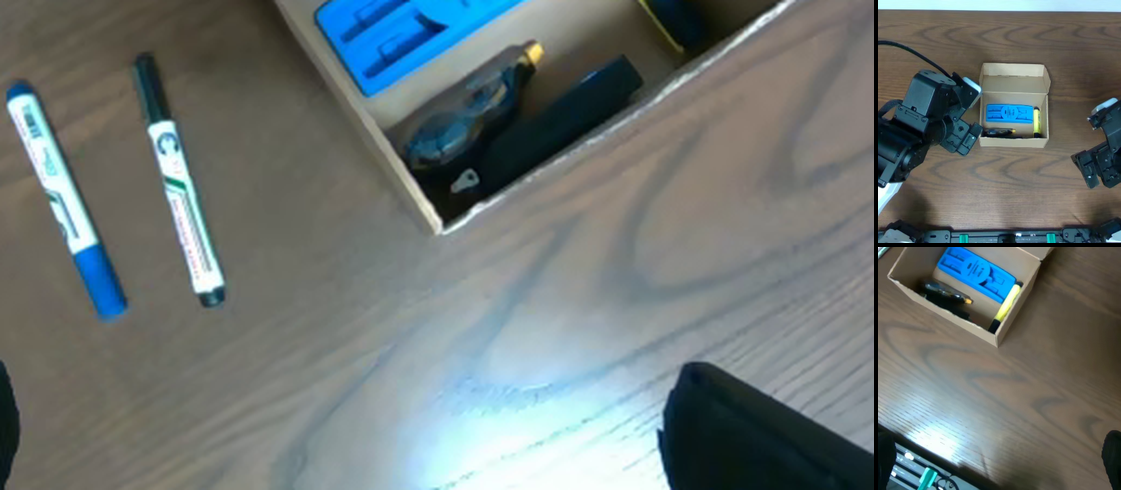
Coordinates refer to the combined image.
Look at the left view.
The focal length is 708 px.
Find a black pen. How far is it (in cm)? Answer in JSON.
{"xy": [178, 176], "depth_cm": 37.1}
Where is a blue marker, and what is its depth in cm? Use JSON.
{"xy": [64, 198], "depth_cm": 37.6}
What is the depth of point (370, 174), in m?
0.377
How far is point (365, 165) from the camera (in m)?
0.378
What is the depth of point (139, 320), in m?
0.378
